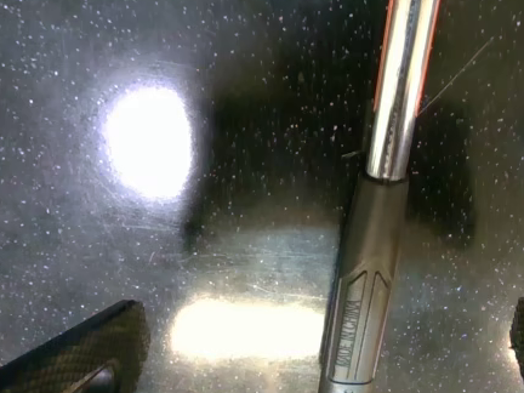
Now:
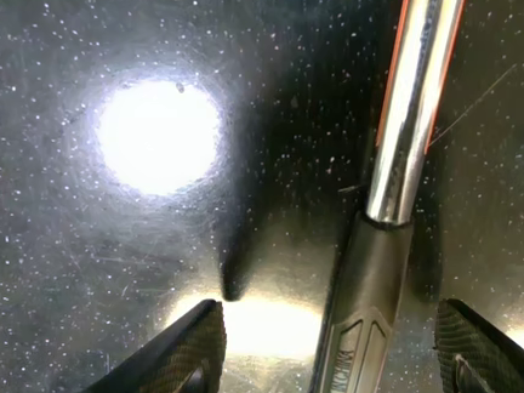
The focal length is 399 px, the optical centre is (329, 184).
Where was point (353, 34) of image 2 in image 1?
[350, 15]
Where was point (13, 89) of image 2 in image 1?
[56, 73]
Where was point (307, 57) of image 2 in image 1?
[311, 37]
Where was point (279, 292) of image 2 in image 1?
[291, 255]
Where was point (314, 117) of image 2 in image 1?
[318, 89]
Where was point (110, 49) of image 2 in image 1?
[140, 35]
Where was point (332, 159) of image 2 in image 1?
[336, 127]
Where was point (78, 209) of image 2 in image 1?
[110, 181]
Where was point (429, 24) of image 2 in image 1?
[415, 1]
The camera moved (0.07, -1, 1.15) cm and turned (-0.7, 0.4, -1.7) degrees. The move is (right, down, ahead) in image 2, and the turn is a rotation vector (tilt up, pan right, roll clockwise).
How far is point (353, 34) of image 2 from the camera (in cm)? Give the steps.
Same point in image 1: (350, 15)
Lens distortion: small
Without the rotation = (350, 15) rotated by (0.7, -0.4, 1.7) degrees = (352, 10)
Parallax in y = 10 - 34 = -24 px
Pixels from centre = 10 - 184 = -174 px
Depth = (focal length * move down - pixels from centre * move ahead) / parallax = (399 * (-1) - (-174) * 1.15) / (-24) = (-399 - (-200.1)) / (-24) = -198.9 / (-24) = 8.3 cm
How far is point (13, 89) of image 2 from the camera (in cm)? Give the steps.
Same point in image 1: (56, 73)
Lens distortion: small
Without the rotation = (56, 73) rotated by (0.7, -0.4, 1.7) degrees = (54, 59)
Parallax in x = 54 - 13 = 41 px
Pixels from centre = 54 - 329 = -275 px
Depth = (focal length * move right - pixels from centre * move ahead) / parallax = (399 * 0.07 - (-275) * 1.15) / 41 = (27.93 - (-316.25)) / 41 = 344.18 / 41 = 8.4 cm
